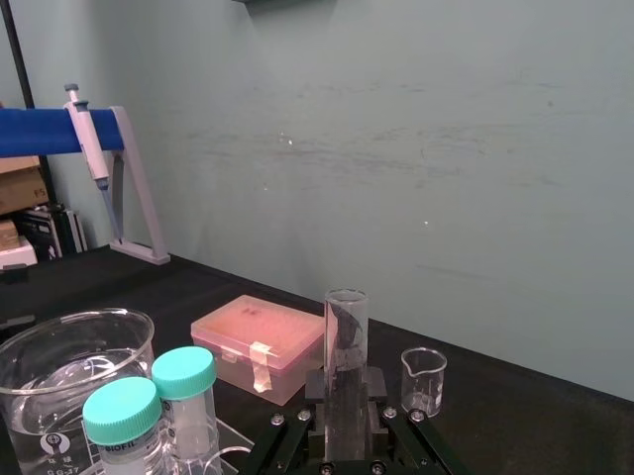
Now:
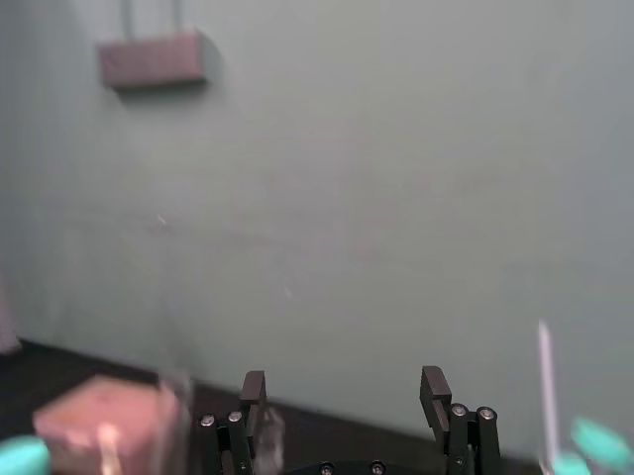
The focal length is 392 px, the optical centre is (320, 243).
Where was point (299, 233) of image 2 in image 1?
[443, 150]
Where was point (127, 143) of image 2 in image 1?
[255, 60]
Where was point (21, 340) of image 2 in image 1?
[170, 254]
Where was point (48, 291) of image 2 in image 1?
[189, 213]
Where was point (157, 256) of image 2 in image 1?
[286, 179]
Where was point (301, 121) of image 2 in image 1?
[454, 10]
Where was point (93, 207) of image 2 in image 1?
[225, 130]
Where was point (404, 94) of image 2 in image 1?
out of view
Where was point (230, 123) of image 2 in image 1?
[366, 23]
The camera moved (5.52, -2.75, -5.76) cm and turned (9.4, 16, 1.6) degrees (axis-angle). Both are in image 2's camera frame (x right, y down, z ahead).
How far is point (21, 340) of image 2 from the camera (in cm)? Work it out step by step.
Same point in image 1: (170, 254)
Lens distortion: small
With the camera's turn undone = (170, 254) rotated by (-9.4, -16, -1.6) degrees = (21, 334)
Shift in y = 334 - 340 = -6 px, too small to triangulate
Depth ~ 68.6 cm
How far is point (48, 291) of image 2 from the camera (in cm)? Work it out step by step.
Same point in image 1: (189, 213)
Lens distortion: small
With the camera's turn undone = (189, 213) rotated by (-9.4, -16, -1.6) degrees = (50, 284)
Shift in y = 284 - 291 = -7 px, too small to triangulate
Depth ~ 107.6 cm
